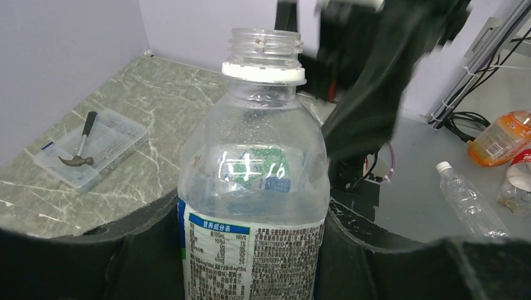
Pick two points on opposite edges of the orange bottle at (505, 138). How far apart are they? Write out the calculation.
Real size ~ 9.1 cm
Edge pixels: (492, 124), (517, 152)
Apparent size = sqrt((517 - 492)**2 + (152 - 124)**2) = 38 px
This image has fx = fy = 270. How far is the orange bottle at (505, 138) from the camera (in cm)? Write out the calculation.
Distance from the camera = focal length * real size / apparent size = 270 * 9.1 / 38 = 64.7 cm
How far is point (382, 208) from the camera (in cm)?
61.9
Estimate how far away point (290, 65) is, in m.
0.09
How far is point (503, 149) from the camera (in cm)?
68.1
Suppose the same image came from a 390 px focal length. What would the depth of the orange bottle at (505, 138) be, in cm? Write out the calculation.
Distance from the camera = focal length * real size / apparent size = 390 * 9.1 / 38 = 93.4 cm
